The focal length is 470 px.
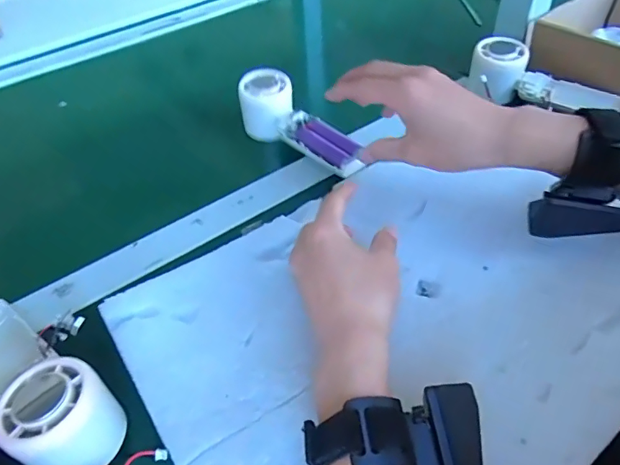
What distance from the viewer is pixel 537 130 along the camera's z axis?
1.111ft

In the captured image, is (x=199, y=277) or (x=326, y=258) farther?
(x=199, y=277)

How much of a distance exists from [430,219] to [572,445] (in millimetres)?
201

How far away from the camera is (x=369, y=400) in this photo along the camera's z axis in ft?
0.798

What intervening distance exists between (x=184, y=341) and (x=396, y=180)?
235mm

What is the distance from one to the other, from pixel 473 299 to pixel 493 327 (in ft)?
0.088

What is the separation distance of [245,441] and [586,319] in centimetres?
24.7

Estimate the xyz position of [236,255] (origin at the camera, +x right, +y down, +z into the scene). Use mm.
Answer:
(-61, 19, 391)

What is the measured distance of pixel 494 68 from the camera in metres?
0.512

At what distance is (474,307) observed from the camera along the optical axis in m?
0.349

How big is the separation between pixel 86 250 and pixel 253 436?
0.779m

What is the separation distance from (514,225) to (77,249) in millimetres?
832

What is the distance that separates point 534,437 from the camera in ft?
0.925

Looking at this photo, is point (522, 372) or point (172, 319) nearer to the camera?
point (522, 372)

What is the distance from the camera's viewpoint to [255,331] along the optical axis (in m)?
0.344

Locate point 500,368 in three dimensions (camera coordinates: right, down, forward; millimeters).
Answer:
(126, 90, 313)

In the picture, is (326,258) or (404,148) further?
(404,148)

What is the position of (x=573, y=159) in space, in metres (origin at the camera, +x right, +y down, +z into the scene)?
(0.185, -0.051, 0.332)

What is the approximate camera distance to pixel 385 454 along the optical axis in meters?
0.225

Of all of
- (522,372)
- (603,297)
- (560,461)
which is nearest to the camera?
(560,461)

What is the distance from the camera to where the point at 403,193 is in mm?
436

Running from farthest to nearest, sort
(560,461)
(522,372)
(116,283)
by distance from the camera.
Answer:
(116,283) → (522,372) → (560,461)

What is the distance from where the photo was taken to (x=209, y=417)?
0.991 feet
